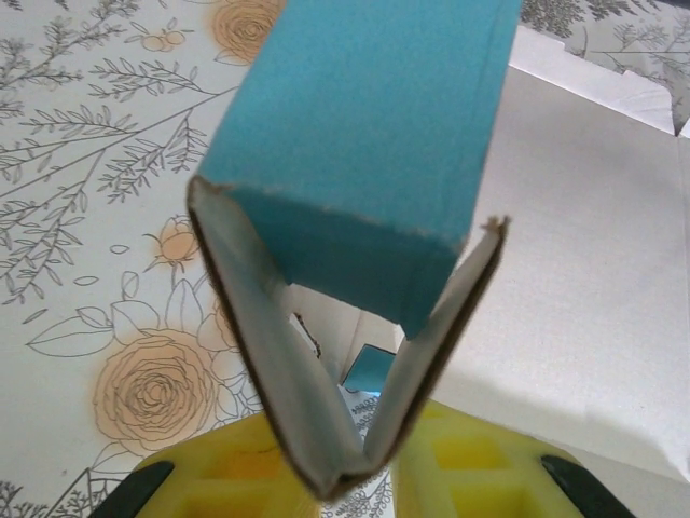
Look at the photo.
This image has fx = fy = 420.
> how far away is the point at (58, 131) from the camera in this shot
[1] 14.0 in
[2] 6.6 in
2
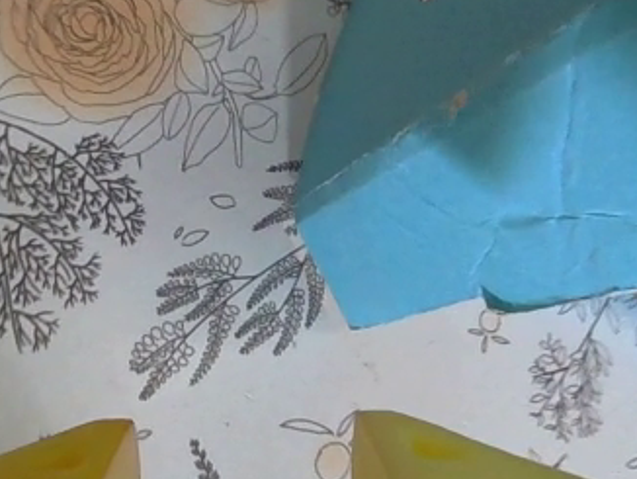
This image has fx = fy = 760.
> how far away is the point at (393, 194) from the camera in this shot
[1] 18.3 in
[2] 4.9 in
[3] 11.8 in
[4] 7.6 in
2
